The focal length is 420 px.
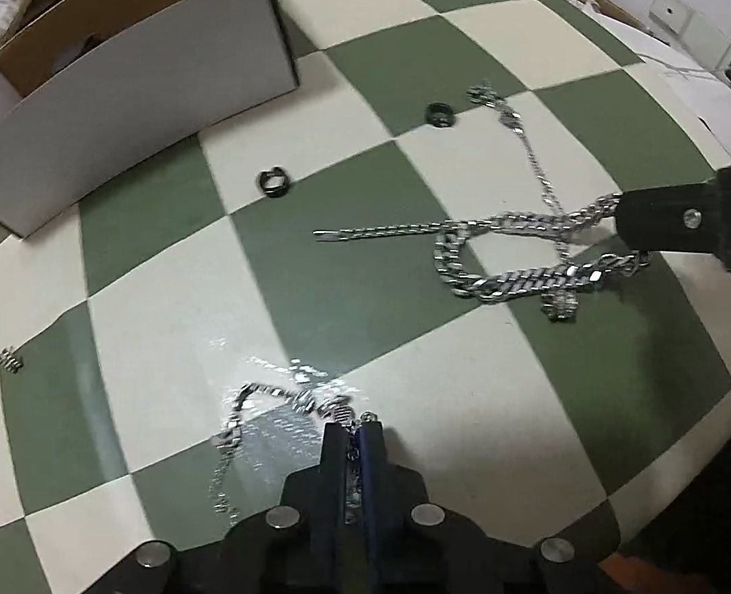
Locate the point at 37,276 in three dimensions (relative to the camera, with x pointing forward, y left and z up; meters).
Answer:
(0.169, 0.171, 0.014)

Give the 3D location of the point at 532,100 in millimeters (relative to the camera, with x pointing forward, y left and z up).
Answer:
(176, -82, 96)

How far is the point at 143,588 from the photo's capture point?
46 mm

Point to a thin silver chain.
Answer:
(238,428)

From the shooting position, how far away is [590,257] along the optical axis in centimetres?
14.5

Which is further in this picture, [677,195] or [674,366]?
[674,366]

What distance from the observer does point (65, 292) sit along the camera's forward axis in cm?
16.3

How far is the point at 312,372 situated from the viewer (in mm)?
140

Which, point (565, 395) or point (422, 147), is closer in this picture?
point (565, 395)

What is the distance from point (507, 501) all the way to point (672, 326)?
94mm

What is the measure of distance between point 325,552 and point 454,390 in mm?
80

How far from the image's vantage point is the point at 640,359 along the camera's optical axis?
0.426 feet

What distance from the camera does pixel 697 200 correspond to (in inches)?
3.18

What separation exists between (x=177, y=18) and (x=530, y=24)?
196 mm

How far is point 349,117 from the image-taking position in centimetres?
17.9

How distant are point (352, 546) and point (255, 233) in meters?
0.121

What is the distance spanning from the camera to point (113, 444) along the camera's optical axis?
136 mm

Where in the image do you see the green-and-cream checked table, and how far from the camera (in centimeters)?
(156, 299), 15.6 centimeters

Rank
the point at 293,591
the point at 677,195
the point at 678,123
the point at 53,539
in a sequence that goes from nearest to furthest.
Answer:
the point at 293,591, the point at 677,195, the point at 53,539, the point at 678,123
